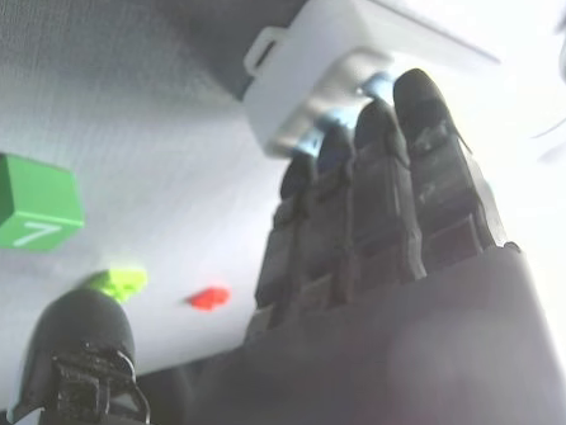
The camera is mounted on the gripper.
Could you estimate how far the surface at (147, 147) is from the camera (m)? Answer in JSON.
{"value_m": 0.195}

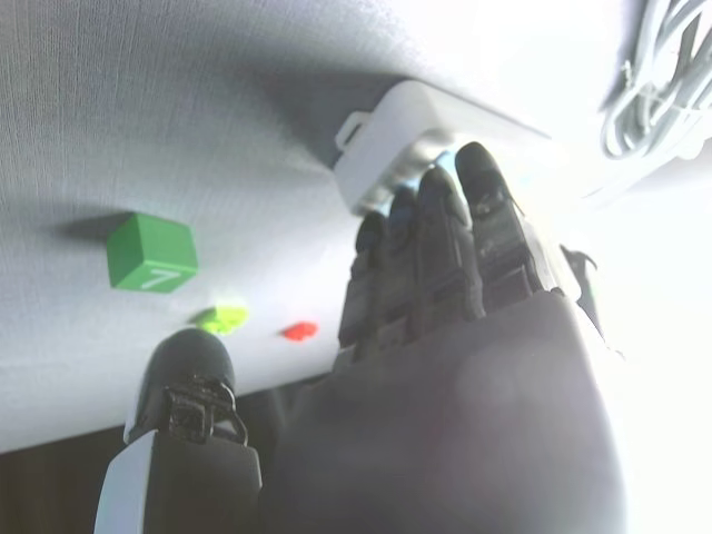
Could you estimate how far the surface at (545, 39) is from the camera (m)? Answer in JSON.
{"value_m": 0.170}

